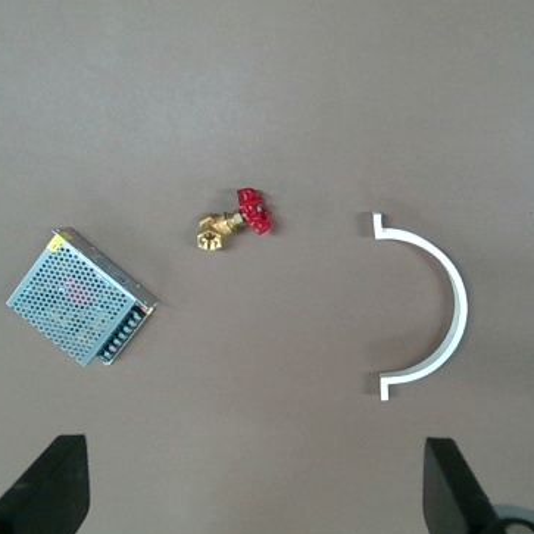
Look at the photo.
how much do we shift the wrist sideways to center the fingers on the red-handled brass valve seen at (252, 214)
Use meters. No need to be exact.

0.03 m to the left.

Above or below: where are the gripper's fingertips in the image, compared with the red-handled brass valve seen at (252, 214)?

Below.

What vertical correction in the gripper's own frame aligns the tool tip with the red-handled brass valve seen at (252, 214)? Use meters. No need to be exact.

0.07 m up.

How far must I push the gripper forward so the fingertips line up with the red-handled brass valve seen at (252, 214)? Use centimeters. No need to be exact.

Roughly 41 cm.

